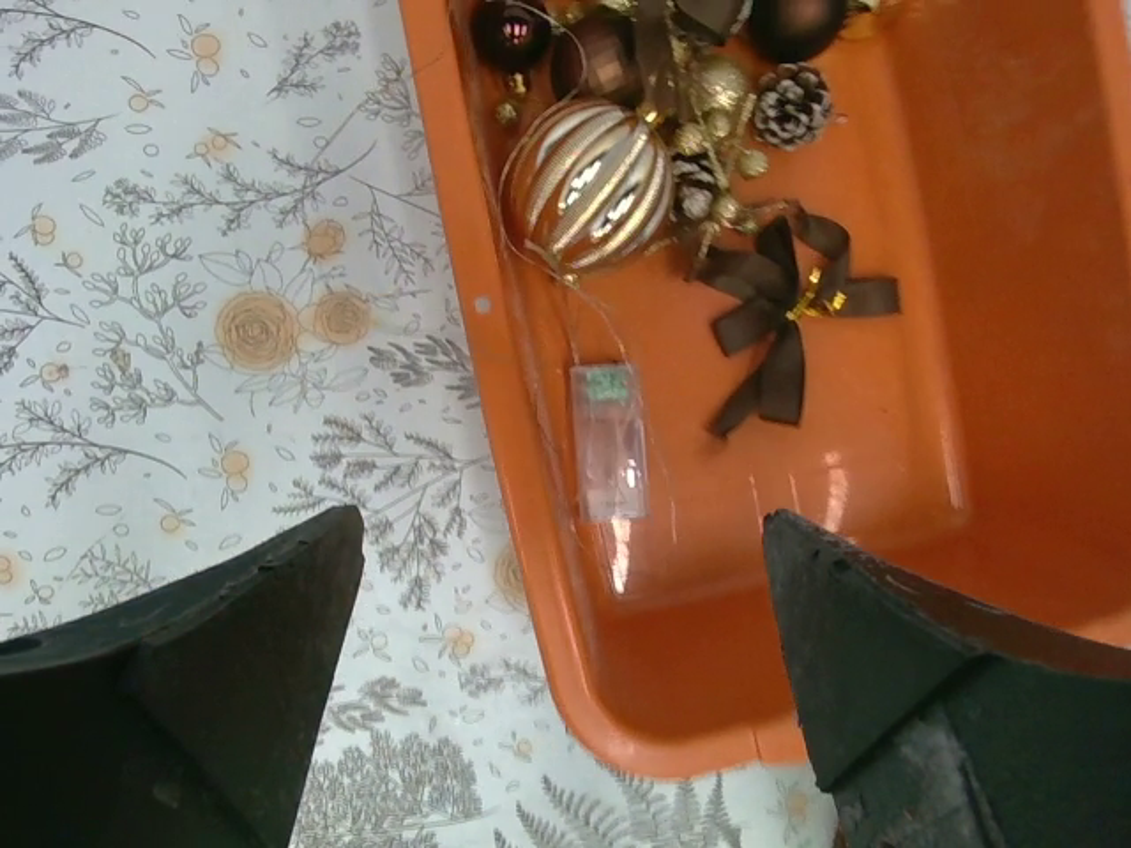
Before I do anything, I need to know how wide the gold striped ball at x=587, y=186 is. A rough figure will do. 7 cm wide.
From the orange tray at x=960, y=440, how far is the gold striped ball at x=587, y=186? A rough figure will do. Just about 25 cm.
